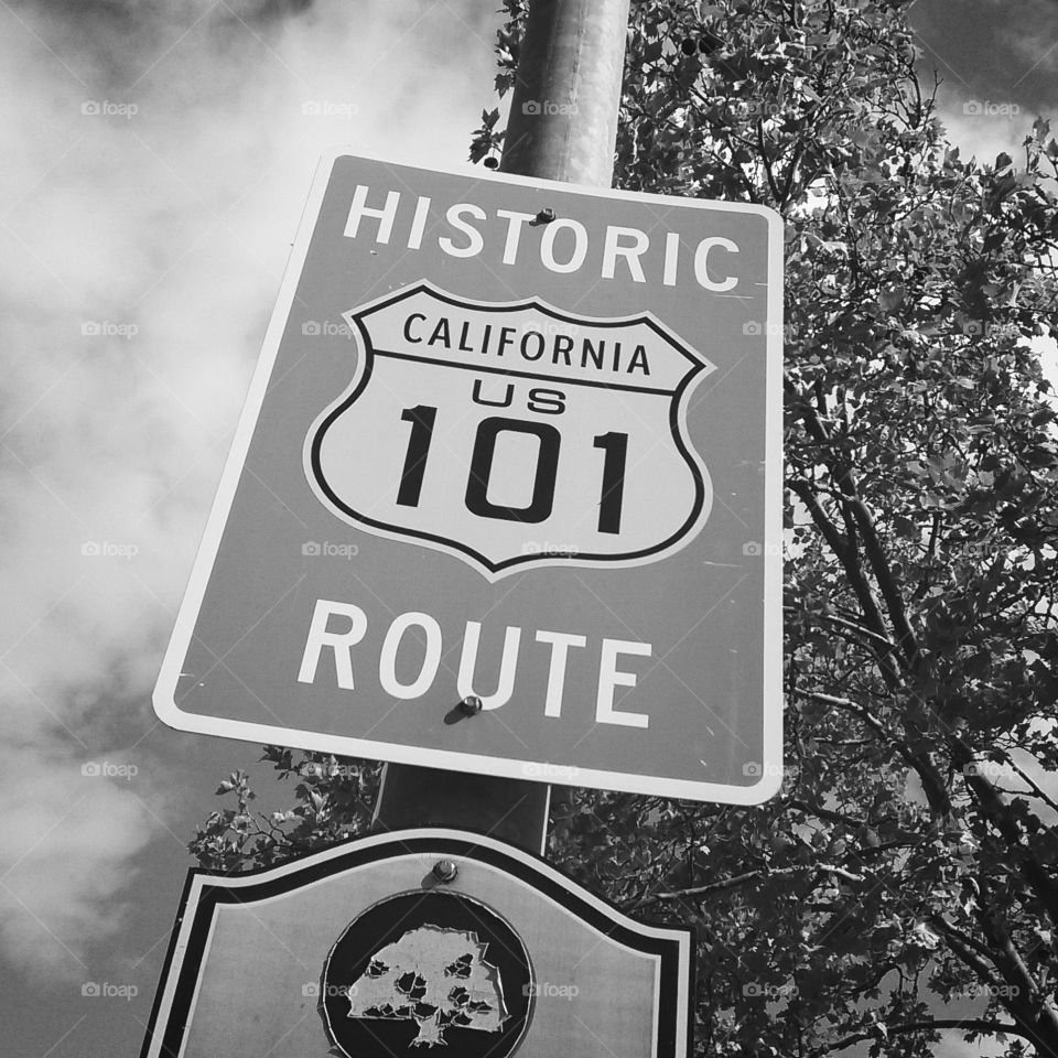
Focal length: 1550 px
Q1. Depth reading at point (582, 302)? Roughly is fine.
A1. 1.4 m

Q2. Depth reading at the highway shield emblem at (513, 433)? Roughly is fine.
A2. 1.3 m

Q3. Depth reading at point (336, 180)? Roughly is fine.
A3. 1.5 m

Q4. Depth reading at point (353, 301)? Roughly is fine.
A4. 1.4 m

